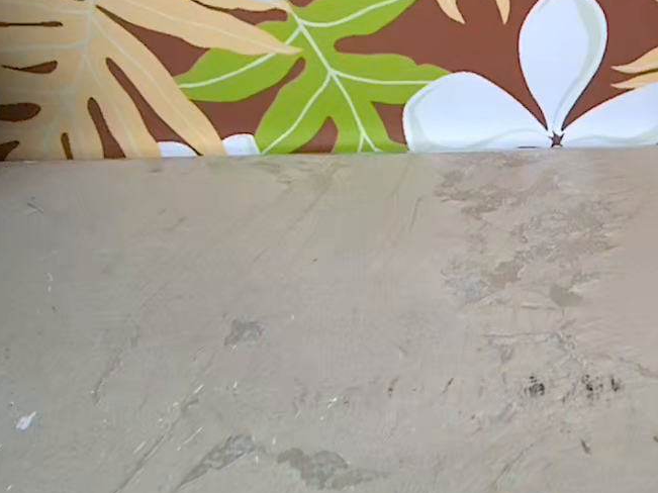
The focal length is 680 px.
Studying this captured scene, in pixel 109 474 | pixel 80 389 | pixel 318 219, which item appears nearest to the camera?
pixel 109 474

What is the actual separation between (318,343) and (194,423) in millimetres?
60

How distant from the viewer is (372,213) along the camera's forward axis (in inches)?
16.78

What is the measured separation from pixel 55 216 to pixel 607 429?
34.4 centimetres

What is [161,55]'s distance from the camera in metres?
0.53

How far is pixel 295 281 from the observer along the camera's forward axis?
0.38m

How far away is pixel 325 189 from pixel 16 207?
0.18 m

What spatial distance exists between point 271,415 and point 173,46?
305 millimetres

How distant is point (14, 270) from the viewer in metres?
0.43

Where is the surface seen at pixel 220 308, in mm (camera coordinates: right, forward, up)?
(-47, 372, -28)

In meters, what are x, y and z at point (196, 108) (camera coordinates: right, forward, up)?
(-0.085, 0.548, 0.093)

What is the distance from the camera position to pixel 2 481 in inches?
11.94

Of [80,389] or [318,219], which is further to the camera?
[318,219]

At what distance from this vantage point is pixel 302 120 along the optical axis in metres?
0.54

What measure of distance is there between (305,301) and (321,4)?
221mm

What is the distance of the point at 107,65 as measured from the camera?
543 mm

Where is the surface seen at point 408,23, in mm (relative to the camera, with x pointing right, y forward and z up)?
(58, 488, 147)

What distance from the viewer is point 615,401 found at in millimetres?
271

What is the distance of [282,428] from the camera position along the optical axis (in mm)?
298

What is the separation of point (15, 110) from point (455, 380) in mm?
401

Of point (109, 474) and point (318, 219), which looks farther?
point (318, 219)

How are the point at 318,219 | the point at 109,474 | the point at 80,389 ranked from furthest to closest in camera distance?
the point at 318,219 → the point at 80,389 → the point at 109,474
